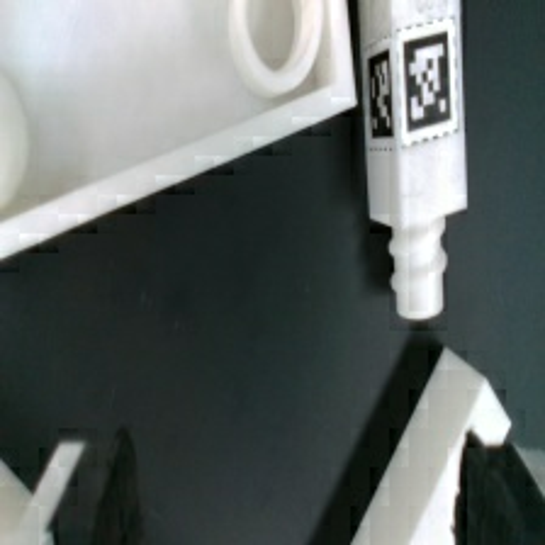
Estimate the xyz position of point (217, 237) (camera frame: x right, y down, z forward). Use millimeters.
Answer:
(-26, -8, 172)

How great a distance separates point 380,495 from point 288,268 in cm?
8.2

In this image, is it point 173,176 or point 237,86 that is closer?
point 173,176

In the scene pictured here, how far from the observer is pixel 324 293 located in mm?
185

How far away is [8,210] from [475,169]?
0.211 metres

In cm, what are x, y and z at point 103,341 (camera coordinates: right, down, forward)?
(-7.4, 1.8, 16.5)

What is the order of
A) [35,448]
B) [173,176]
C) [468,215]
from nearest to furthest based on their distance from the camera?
[173,176], [35,448], [468,215]

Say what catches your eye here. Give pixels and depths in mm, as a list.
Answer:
- loose leg [409,147]: 157 mm

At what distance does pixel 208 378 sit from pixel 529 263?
17.4 cm

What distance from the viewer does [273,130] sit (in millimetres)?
143

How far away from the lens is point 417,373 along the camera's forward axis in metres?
0.199

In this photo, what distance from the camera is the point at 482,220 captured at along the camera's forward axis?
7.88 inches

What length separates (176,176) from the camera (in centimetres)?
13.8

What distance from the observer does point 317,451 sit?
19.1 cm

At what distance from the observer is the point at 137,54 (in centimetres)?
15.6

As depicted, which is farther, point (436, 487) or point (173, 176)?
point (436, 487)

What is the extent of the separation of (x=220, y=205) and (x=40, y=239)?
2.71 inches

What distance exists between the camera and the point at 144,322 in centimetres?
16.8
